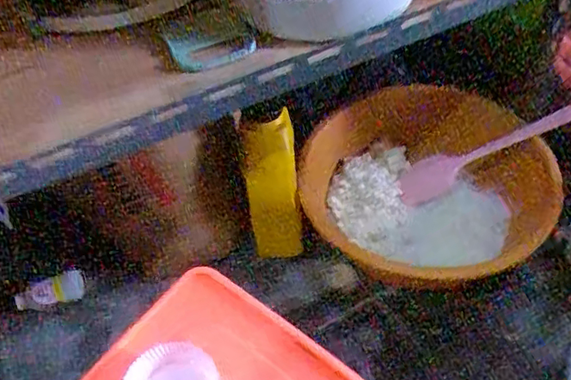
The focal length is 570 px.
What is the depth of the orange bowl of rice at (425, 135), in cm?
68.7
